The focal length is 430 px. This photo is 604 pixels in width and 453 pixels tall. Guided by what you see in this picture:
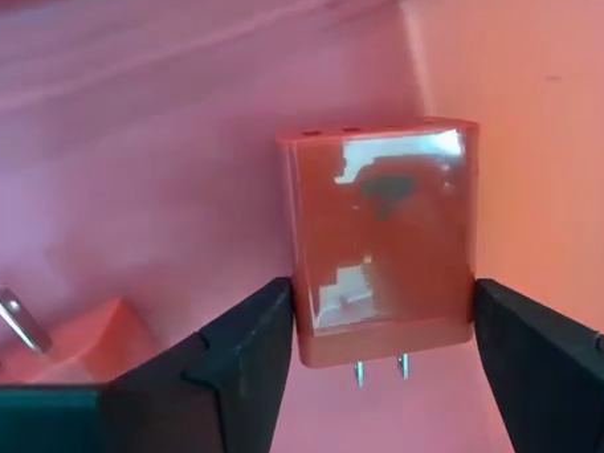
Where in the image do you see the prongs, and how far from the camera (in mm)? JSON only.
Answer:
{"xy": [360, 374], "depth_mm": 140}

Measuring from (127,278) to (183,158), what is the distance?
0.120ft

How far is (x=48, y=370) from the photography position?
10.2 centimetres

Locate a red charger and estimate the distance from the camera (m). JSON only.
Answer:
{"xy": [378, 240], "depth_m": 0.095}

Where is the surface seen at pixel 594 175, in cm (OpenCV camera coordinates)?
(9.7, -1.7, 13.3)

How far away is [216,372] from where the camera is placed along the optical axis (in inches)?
2.47

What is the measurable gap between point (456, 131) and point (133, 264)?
0.090 metres

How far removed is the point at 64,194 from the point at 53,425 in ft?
0.289

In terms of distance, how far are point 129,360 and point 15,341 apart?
33 mm

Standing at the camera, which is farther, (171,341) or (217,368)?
(171,341)

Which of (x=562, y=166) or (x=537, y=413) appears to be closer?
(x=537, y=413)

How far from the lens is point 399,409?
0.148 meters

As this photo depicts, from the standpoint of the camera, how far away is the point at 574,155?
13.0 centimetres

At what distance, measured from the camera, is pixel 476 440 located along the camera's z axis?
0.518ft

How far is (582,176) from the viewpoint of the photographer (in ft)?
0.436

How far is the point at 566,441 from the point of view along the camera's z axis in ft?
0.212

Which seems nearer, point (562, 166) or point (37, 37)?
point (37, 37)

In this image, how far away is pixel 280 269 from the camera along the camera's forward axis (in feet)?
0.416

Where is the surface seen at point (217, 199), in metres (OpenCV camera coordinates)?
(-0.022, -0.007, 0.118)
